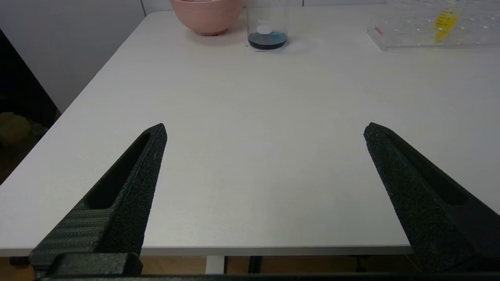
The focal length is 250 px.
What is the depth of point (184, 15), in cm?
46.8
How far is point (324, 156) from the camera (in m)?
0.271
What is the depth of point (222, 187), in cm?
25.0
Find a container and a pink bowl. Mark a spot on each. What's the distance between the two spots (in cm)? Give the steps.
Container: pixel (266, 18), depth ~ 44.6 cm
Pink bowl: pixel (207, 16), depth ~ 45.7 cm
Offset across the image ~ 10.7 cm
Depth offset = 45.7 - 44.6 = 1.1 cm
Total distance = sqrt(offset across the image**2 + depth offset**2) = sqrt(10.7**2 + 1.1**2) = 10.8 cm
